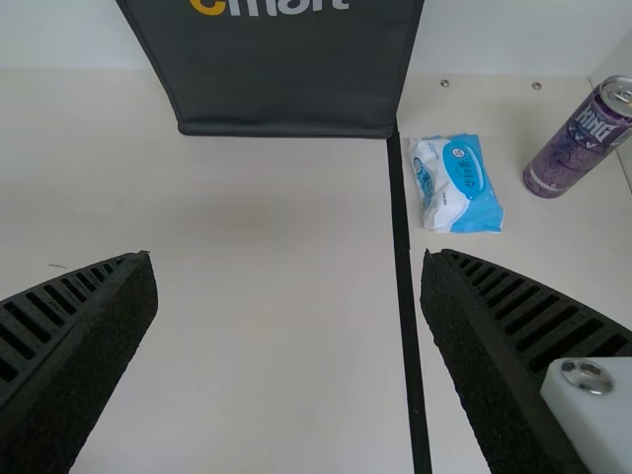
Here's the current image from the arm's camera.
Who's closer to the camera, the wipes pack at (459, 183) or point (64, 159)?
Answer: the wipes pack at (459, 183)
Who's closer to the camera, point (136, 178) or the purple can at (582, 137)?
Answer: the purple can at (582, 137)
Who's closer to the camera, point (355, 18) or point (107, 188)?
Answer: point (355, 18)
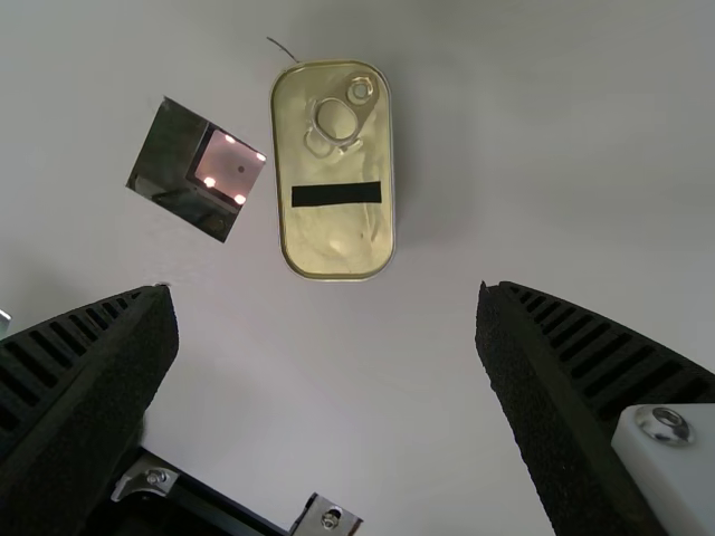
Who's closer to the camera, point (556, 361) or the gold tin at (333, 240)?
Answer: point (556, 361)
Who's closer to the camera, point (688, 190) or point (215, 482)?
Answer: point (688, 190)
